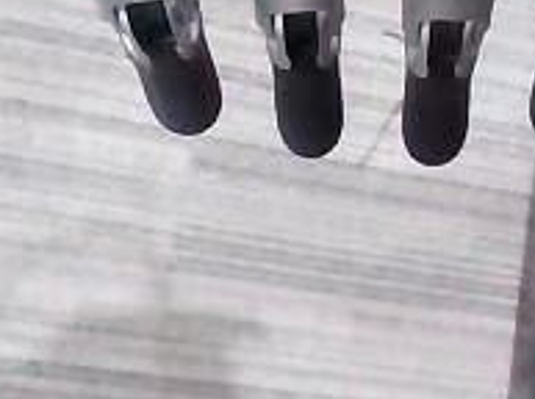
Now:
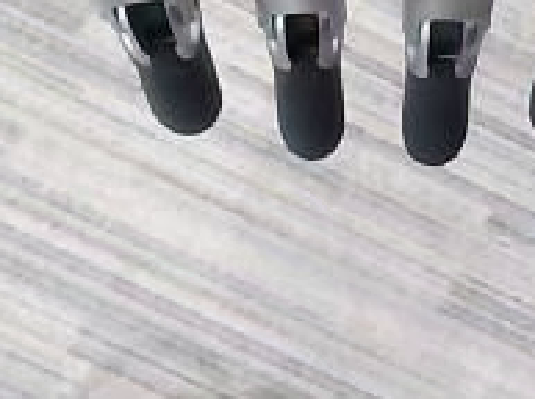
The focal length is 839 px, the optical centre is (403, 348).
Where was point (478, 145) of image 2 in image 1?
hidden
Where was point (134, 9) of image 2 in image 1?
on the gripper
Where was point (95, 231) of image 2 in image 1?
out of view
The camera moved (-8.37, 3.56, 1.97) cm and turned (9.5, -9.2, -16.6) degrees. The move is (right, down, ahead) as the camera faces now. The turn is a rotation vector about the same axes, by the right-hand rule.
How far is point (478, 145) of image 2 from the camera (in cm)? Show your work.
Match in image 1: hidden, so can't triangulate
Depth by eye: about 59.3 cm
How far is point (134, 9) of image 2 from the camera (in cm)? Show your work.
Match in image 1: it moves with the camera, so can't triangulate
Depth by eye: about 13.9 cm
